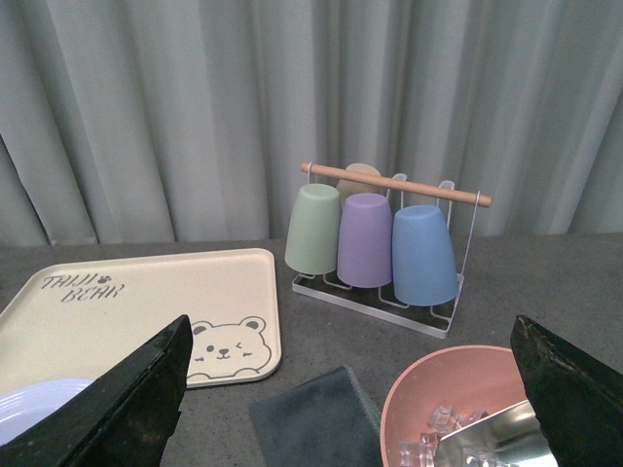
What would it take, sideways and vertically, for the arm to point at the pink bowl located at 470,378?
Move the gripper 14.3 cm right and 23.1 cm down.
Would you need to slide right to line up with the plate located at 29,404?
No
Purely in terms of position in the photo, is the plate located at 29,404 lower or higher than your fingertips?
The plate located at 29,404 is lower in the photo.
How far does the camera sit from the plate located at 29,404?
38.8 cm.
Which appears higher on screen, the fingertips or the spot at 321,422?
The fingertips are higher in the picture.
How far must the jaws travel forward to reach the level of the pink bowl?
17.6 cm more.
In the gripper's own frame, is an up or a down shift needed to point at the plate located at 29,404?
In the gripper frame, the vertical direction toward the plate located at 29,404 is down.
